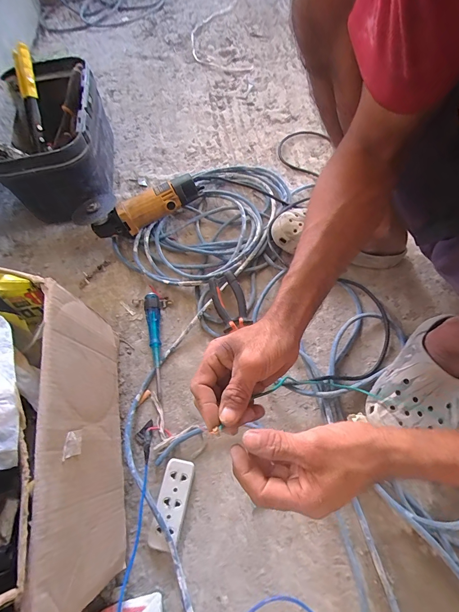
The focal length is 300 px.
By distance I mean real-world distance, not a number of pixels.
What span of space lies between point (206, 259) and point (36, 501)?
45.5 cm

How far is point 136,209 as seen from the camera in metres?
0.601

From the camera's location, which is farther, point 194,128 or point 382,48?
point 194,128

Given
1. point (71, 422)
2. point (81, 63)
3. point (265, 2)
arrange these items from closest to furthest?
point (71, 422) → point (81, 63) → point (265, 2)

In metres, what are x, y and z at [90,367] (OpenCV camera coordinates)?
(-0.192, 0.085, 0.409)

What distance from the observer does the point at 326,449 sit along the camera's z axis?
23.7 centimetres

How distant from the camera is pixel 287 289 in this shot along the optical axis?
1.034ft

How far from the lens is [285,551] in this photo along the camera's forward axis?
0.406 m

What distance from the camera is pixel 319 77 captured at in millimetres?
343

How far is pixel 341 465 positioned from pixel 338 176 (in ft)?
0.910

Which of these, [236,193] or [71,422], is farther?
[236,193]

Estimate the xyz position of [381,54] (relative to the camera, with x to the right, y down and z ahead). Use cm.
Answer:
(12.6, -20.9, 24.6)

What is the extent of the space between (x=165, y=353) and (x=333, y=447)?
360 millimetres

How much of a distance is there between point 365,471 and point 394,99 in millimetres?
313

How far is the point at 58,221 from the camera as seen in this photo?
0.682 metres

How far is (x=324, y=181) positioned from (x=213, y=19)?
110.8cm

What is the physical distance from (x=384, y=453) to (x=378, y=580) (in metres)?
0.288

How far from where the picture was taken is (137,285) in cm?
61.0

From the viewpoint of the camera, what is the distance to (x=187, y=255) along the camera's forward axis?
636 millimetres

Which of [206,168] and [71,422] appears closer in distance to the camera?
[71,422]

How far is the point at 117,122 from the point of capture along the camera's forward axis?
836 millimetres

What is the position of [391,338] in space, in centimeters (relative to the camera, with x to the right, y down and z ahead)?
(28.5, 5.7, 52.2)

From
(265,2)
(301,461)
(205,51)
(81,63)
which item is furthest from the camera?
(265,2)
